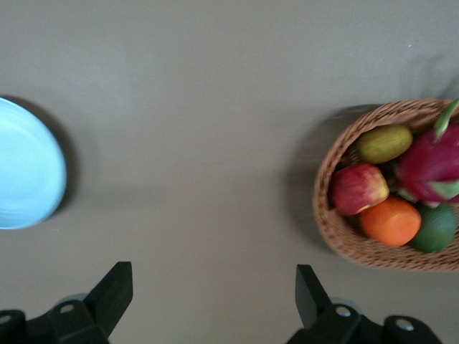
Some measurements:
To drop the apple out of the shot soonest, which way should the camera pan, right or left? Left
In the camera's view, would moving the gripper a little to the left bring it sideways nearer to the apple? No
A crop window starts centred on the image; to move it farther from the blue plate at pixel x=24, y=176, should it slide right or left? Right
